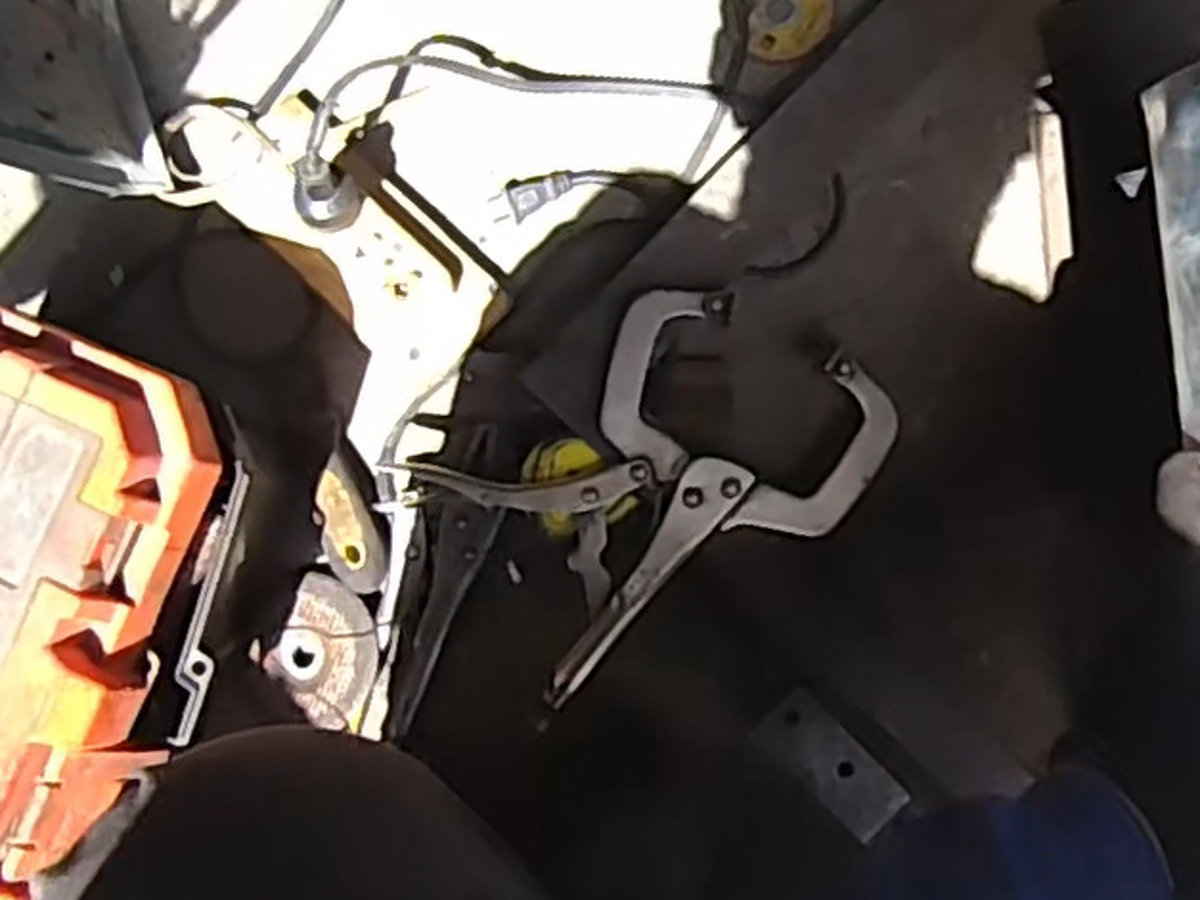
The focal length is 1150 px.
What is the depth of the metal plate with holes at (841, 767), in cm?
62.6
